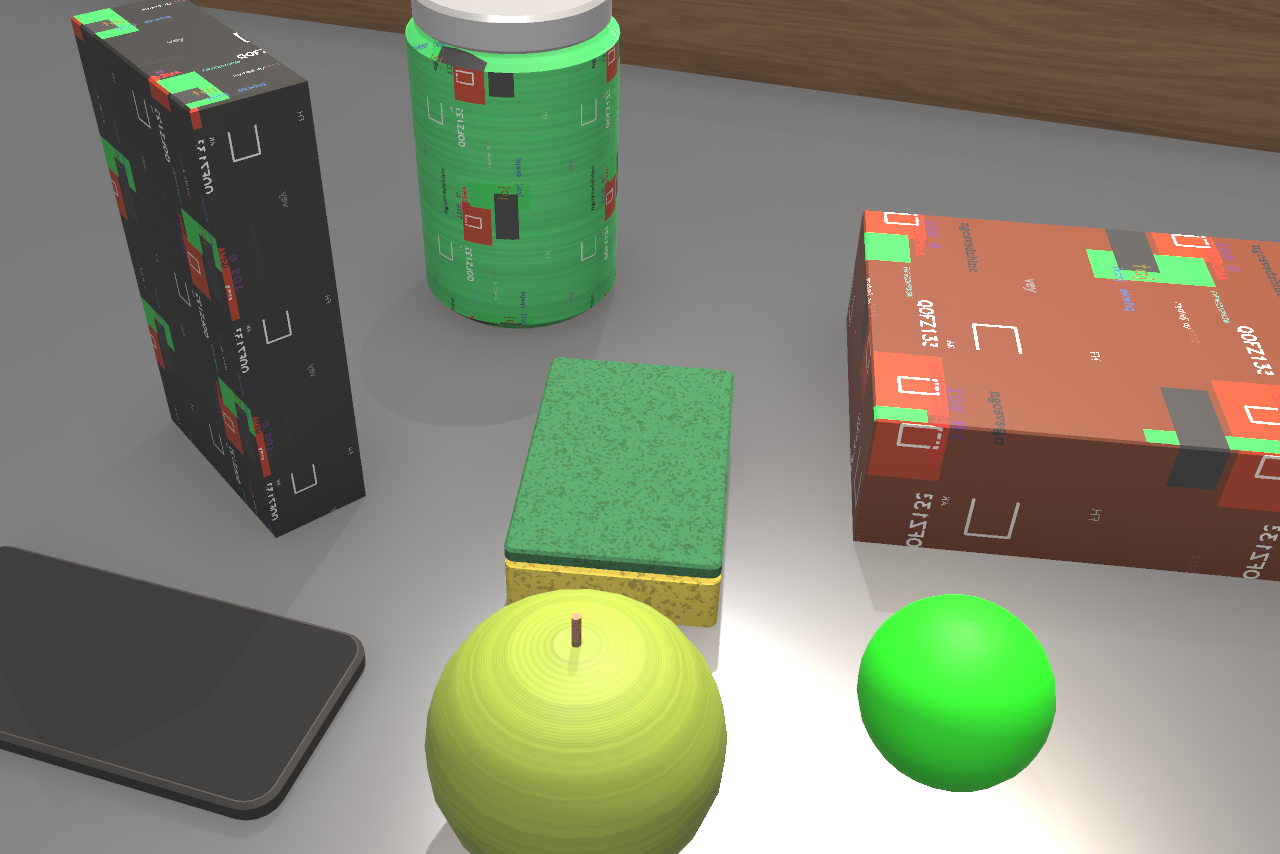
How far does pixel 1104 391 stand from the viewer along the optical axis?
1.475ft

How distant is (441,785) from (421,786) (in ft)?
0.184

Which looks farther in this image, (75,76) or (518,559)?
(75,76)

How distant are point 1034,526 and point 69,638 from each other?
326mm

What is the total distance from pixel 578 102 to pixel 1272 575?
0.311 m

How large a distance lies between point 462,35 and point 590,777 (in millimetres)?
298

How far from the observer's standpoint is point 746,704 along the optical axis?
16.10 inches

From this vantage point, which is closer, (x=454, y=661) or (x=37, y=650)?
(x=454, y=661)

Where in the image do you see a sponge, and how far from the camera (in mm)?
[626,487], 443 mm

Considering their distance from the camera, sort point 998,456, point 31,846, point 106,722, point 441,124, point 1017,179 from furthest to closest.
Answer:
point 1017,179 → point 441,124 → point 998,456 → point 106,722 → point 31,846

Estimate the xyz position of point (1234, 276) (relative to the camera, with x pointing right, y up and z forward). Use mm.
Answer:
(236, 60, 512)

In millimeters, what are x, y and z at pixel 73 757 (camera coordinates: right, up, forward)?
(-166, -97, 377)

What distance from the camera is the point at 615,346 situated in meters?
0.562

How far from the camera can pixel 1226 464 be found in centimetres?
42.9

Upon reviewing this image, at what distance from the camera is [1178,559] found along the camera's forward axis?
45.7cm

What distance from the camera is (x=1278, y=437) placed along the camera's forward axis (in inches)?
17.00

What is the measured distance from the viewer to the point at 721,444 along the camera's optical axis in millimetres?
463

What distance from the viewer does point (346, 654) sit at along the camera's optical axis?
41.0cm
